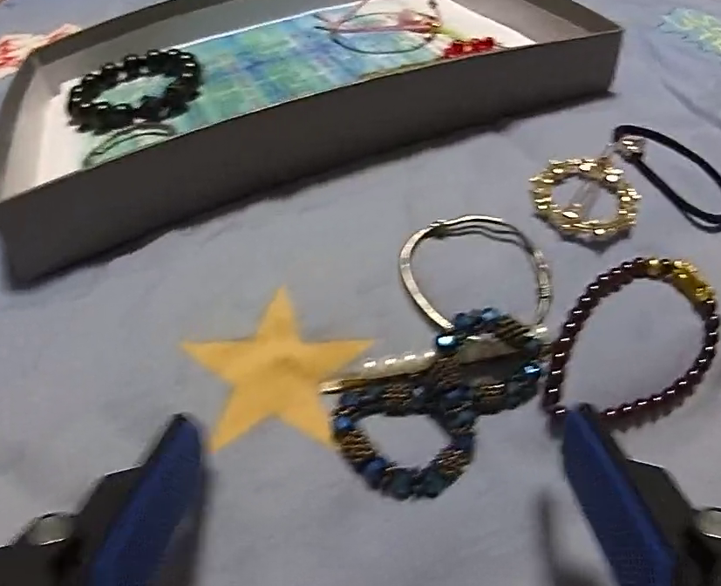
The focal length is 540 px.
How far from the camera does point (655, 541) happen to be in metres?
0.068

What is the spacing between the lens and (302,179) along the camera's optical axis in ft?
0.649

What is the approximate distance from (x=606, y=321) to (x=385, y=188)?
91 millimetres

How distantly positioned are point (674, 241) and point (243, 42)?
0.886 feet

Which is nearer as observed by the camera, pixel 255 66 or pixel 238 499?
pixel 238 499

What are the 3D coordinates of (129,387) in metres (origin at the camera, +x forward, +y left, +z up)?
(0.139, 0.065, -0.027)

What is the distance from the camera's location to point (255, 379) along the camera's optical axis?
14.6 cm

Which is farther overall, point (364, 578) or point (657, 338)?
point (657, 338)

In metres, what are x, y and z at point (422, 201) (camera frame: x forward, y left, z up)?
(0.188, -0.022, 0.033)

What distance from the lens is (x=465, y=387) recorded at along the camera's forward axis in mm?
145

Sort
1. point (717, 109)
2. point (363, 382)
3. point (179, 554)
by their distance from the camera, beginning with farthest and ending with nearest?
point (717, 109) > point (363, 382) > point (179, 554)

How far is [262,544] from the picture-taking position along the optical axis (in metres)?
0.120

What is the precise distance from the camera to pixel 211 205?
189 millimetres

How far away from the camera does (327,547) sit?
0.121 metres

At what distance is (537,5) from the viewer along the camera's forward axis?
27.3 cm

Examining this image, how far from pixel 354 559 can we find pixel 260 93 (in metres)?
0.219

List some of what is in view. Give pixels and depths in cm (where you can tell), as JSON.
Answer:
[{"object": "purple bead bracelet", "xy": [637, 338]}, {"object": "silver bangle", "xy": [476, 269]}, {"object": "black bead bracelet", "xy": [136, 90]}, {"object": "grey tray", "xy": [297, 155], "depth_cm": 19.3}, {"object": "yellow star", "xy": [271, 364], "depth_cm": 14.9}, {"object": "black hair tie", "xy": [681, 177]}]

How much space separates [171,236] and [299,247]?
0.154 feet
